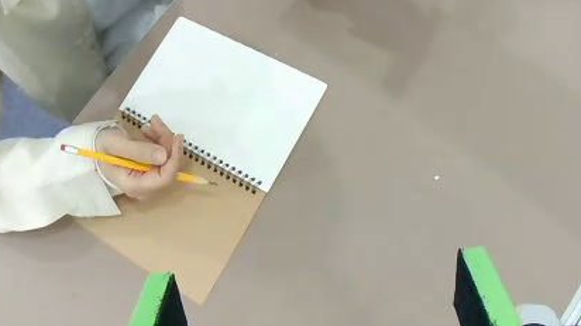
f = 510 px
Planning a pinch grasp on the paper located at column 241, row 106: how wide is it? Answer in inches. about 5.4 inches
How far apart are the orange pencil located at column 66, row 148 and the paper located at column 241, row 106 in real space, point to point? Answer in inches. about 7.9 inches
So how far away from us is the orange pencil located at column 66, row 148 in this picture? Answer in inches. about 20.2 inches
